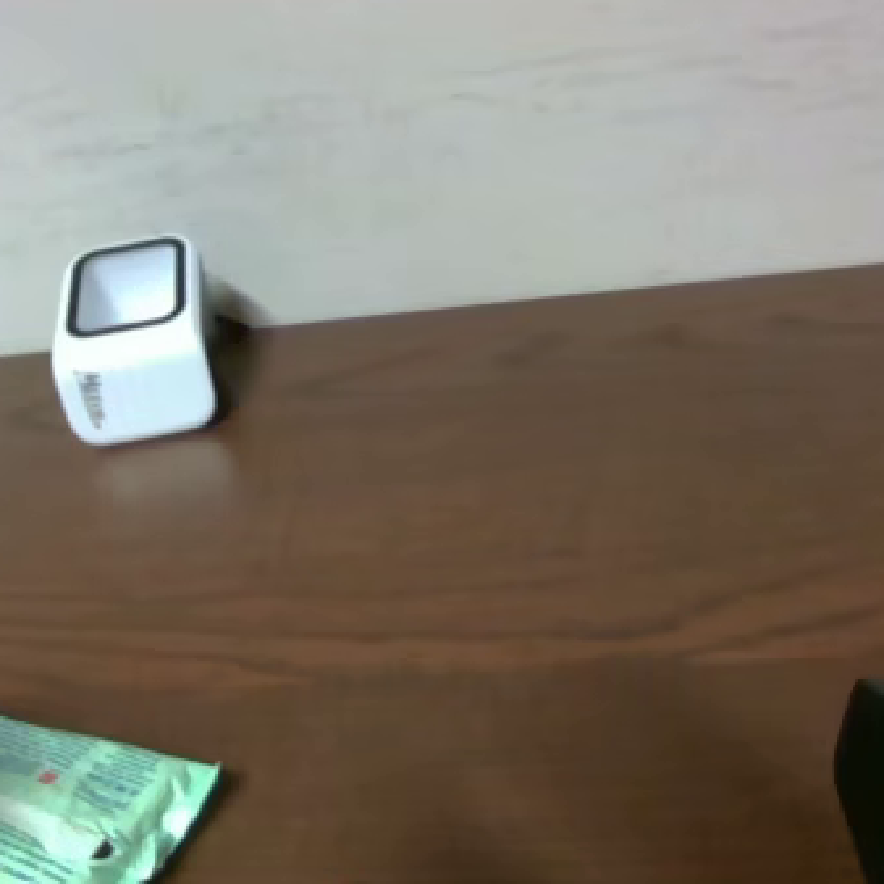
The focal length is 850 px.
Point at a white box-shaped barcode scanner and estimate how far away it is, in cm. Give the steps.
Pixel: (129, 350)
Edges: (53, 351), (206, 331)
Size in the image = √((206 - 53)² + (351 - 331)²) = 154 px
Real size ≈ 8.7 cm
Distance from the camera = focal length · real size / size in the image = 850 · 8.7 / 154 = 48.0 cm
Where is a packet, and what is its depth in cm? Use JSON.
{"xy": [87, 809], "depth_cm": 25.8}
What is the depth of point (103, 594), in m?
0.39
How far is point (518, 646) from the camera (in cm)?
32.1
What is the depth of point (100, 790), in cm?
26.5
